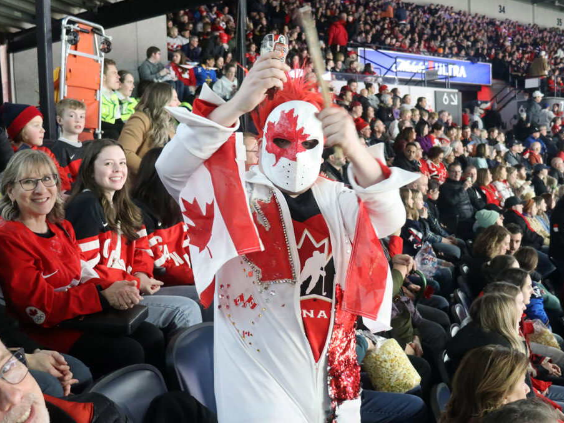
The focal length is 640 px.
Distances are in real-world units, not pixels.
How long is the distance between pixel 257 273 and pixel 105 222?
1484 millimetres

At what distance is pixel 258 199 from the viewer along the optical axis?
1.98m

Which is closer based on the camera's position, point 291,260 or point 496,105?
point 291,260

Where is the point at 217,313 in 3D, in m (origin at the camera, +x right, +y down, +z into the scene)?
(-0.21, 0.32, 2.03)

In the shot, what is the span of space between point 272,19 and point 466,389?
12576 millimetres

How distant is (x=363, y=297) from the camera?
188 centimetres

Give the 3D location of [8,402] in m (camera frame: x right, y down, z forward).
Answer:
(-0.63, 0.44, 1.43)

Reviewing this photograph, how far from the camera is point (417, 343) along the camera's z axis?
408 centimetres

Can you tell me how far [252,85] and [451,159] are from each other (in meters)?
9.09

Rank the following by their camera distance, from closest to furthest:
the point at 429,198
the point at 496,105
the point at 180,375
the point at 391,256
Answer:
the point at 180,375 → the point at 391,256 → the point at 429,198 → the point at 496,105

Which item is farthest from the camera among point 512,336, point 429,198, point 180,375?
point 429,198

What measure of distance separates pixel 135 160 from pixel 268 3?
10.7 meters

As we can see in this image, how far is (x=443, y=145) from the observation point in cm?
1082

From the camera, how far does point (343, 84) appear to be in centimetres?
1292

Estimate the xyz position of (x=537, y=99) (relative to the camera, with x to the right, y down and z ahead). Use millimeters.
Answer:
(6984, -3062, 17842)

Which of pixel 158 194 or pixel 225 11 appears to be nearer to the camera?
pixel 158 194

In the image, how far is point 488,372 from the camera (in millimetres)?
2563

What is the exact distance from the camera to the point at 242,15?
608 centimetres

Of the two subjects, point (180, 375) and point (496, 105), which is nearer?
point (180, 375)

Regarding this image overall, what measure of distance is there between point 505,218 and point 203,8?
285 inches

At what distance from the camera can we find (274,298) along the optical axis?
6.34 ft

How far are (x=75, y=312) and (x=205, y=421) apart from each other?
88 cm

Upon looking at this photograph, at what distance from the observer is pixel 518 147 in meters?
13.7
